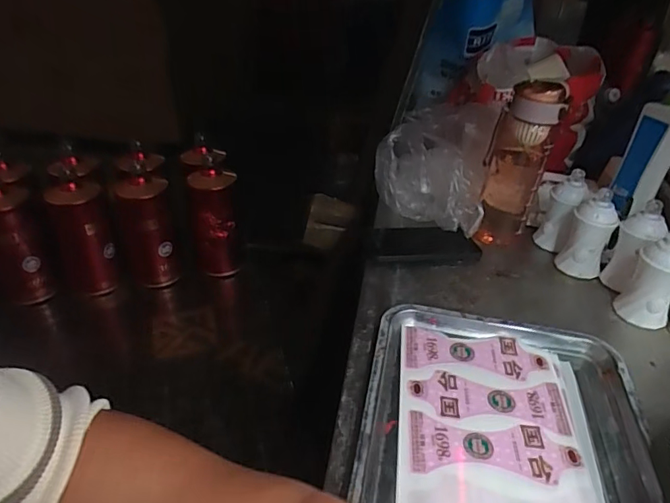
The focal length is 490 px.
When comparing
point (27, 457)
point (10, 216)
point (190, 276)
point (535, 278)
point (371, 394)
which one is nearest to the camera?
point (27, 457)

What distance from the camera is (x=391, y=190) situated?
791 millimetres

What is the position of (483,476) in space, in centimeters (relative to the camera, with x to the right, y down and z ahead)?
(12.6, 19.1, 42.0)

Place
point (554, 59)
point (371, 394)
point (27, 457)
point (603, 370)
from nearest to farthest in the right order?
point (27, 457), point (371, 394), point (603, 370), point (554, 59)

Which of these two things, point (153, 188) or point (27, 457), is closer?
point (27, 457)

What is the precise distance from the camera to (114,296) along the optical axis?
858mm

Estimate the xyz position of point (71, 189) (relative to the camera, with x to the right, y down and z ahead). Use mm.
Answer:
(-414, -98, 776)

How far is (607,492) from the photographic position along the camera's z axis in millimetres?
414

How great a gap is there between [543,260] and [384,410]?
1.258 feet

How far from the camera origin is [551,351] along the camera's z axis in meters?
0.545

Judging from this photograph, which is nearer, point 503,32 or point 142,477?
point 142,477

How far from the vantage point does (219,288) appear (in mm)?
910

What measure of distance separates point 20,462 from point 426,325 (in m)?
0.405

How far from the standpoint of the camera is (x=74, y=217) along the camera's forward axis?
2.581ft

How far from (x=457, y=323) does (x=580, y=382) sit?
136 millimetres

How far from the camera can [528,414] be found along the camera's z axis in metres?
0.474

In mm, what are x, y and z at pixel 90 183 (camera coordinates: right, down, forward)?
(-402, -112, 810)

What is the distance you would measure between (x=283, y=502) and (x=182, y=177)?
0.695 m

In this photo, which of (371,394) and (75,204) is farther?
(75,204)

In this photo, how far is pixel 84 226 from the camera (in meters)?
0.790

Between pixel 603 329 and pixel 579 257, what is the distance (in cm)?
10.9

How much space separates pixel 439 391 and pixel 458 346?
0.070m

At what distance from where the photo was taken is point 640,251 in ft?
1.969
